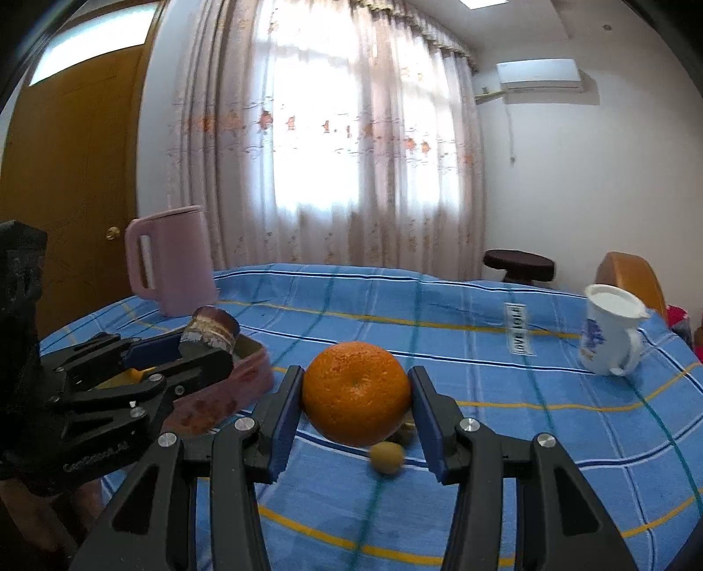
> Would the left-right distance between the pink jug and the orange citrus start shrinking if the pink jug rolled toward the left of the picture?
no
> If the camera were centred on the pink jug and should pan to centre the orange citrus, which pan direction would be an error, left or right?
left
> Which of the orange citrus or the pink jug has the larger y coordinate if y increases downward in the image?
the orange citrus
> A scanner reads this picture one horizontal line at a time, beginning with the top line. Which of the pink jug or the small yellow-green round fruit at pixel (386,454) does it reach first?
the pink jug
